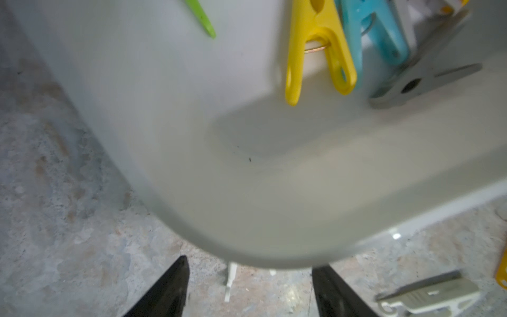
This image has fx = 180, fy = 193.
Give the horizontal offset in the image from the fingertips to the yellow clothespin at (315,24).
Answer: Right 1.3 inches
Seen from my wrist camera, is the yellow clothespin at (315,24) above or below my line, and how far?
Answer: Up 4.1 inches
Tool tip moves 0.85 inches along its heading. Still short of the yellow clothespin at (315,24) afterwards? Write 1 for yes and 0 for no.
Answer: 1
